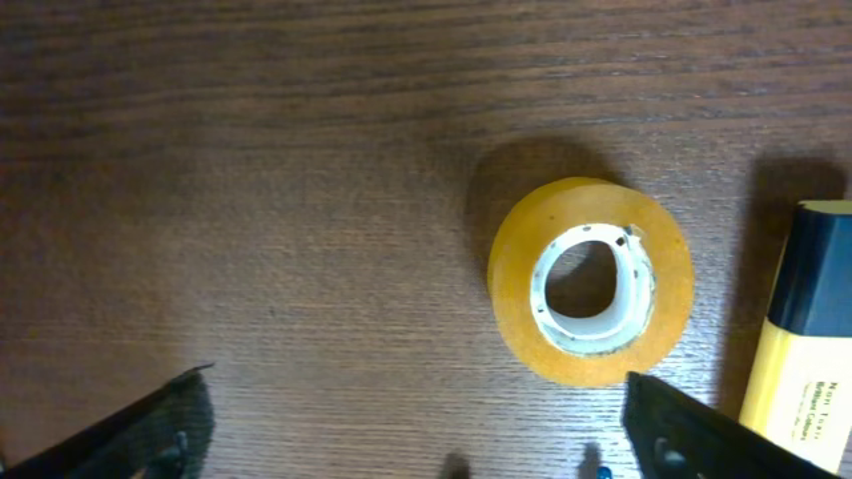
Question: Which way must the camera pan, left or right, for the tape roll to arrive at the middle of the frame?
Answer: right

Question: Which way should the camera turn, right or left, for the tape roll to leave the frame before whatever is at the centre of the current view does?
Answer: left

